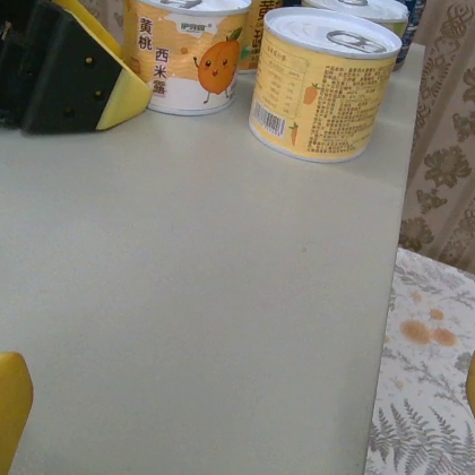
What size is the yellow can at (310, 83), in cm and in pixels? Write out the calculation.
True size ≈ 6.8 cm
Edge pixels: (258, 72), (381, 99)
Apparent size = √((381 − 258)² + (99 − 72)²) = 126 px
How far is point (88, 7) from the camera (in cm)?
75.5
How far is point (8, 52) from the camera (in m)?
0.20
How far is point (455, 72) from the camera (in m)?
0.59
